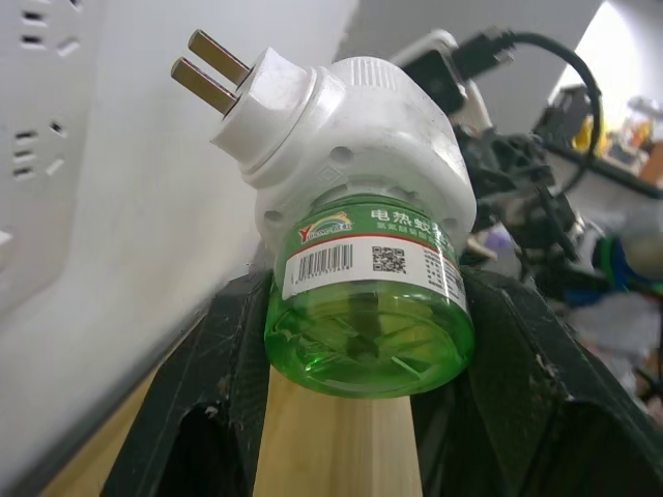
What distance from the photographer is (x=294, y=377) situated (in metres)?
0.087

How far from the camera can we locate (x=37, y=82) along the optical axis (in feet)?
0.405

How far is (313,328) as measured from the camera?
0.076 metres

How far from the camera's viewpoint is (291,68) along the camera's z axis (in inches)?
3.97

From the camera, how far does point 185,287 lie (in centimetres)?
44.4

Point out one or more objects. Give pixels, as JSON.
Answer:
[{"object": "green liquid bottle", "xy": [365, 312]}]

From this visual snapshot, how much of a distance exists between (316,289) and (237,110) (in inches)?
1.84

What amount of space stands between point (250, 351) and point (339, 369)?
0.91 inches

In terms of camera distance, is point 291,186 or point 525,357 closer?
point 525,357

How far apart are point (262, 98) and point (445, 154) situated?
0.046m

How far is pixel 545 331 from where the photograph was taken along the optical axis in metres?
0.066

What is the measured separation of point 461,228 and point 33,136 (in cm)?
13.8

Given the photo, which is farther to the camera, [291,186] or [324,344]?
[291,186]

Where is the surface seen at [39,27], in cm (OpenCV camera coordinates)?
(-8.4, -6.3, 11.8)

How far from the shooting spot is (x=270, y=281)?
8.8 cm

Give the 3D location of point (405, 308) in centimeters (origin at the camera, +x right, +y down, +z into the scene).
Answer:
(1.3, 1.1, 7.2)

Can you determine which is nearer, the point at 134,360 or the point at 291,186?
the point at 291,186

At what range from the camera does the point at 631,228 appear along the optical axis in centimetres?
30.3
